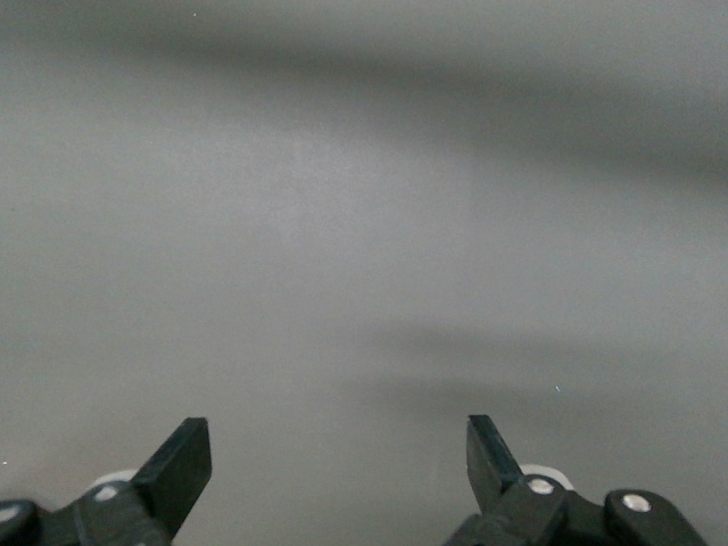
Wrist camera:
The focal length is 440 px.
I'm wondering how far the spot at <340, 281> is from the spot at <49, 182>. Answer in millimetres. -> Somewhere around 383mm.
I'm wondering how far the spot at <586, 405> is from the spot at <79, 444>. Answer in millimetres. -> Somewhere around 655mm.
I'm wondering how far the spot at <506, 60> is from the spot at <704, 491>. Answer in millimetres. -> Somewhere around 581mm.
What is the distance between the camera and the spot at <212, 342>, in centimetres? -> Looks like 55.4cm.
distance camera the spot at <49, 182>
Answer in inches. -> 21.4in.
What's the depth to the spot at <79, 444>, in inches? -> I'd estimate 22.7in.
